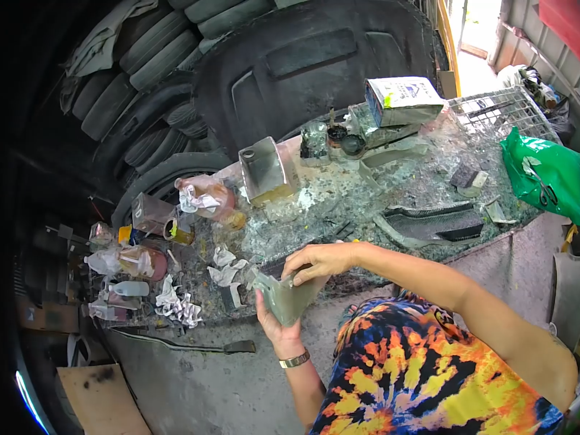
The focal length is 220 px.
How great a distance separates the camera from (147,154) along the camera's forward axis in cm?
181.7

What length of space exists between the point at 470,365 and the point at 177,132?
238.7 centimetres

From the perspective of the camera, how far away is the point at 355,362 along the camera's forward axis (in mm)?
291

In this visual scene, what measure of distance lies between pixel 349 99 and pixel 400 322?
1.54 metres

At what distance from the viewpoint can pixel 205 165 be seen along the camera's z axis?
1.71m

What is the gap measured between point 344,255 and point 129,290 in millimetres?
1216

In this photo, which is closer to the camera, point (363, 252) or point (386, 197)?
point (363, 252)

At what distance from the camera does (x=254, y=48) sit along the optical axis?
3.536ft

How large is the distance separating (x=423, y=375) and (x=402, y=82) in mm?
816

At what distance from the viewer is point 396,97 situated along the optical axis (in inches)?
22.81

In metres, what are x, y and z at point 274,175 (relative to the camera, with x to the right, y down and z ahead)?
(-0.066, -0.177, 0.929)

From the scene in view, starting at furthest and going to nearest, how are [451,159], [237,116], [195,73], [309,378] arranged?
[237,116]
[195,73]
[451,159]
[309,378]

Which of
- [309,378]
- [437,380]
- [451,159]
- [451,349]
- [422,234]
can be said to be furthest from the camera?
[451,159]

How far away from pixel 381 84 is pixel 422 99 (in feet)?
0.48

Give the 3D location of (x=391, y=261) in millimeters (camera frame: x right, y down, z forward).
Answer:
(165, 72, 331)

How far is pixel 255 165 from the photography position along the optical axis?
96.6 cm

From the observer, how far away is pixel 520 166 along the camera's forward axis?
0.49 meters

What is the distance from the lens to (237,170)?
1.03m

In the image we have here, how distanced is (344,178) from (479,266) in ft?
4.01

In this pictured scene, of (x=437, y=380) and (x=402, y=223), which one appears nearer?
(x=437, y=380)

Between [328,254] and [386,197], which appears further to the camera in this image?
[386,197]

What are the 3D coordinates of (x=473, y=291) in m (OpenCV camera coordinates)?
(0.279, 0.115, 0.242)

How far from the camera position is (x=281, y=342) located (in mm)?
371
